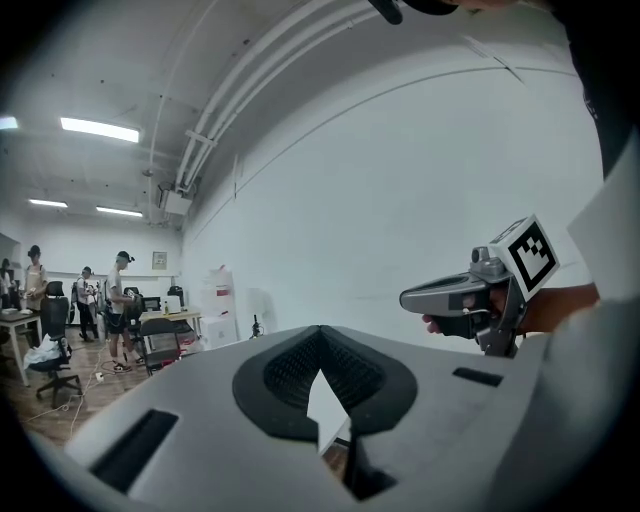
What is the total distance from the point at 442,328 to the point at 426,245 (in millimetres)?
450

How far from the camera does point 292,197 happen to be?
0.945 meters

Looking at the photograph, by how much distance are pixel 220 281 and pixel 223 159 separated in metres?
2.073

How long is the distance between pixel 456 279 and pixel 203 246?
113.66 inches

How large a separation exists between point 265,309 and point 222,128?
1.868 metres

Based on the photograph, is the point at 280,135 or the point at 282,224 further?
the point at 280,135

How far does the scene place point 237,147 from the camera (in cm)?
171.3

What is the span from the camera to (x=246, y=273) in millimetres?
1224

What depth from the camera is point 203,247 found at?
2.146 meters

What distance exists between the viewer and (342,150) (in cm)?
74.5

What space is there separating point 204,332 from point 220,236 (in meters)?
1.107

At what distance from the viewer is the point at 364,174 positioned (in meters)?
0.669

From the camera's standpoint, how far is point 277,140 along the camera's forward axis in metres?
1.140

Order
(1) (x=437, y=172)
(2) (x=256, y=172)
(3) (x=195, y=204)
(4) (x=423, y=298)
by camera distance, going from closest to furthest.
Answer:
(4) (x=423, y=298) < (1) (x=437, y=172) < (2) (x=256, y=172) < (3) (x=195, y=204)

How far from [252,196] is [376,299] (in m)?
1.290

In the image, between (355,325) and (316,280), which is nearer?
(355,325)

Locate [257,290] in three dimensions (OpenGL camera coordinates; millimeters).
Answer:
(-421, -255, -992)

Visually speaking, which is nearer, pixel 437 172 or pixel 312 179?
pixel 437 172

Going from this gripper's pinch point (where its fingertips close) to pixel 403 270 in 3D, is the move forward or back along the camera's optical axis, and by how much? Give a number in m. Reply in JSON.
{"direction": "forward", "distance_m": 0.444}

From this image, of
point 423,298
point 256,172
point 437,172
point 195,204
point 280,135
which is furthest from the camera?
point 195,204

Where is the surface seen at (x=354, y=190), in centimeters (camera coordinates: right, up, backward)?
(18.0, 31.3, -69.6)

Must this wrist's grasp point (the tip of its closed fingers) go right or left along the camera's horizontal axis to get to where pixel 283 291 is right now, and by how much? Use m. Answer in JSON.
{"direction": "left", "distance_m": 0.229}

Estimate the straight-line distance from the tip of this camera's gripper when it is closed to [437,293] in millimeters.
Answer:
127

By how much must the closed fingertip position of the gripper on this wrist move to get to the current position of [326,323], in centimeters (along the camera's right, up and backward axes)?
(3.6, -30.8, -62.9)

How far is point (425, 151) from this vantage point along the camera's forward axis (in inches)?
19.74

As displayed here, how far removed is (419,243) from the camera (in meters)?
0.524

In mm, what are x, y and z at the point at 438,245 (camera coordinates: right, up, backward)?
(457, 32, -481)
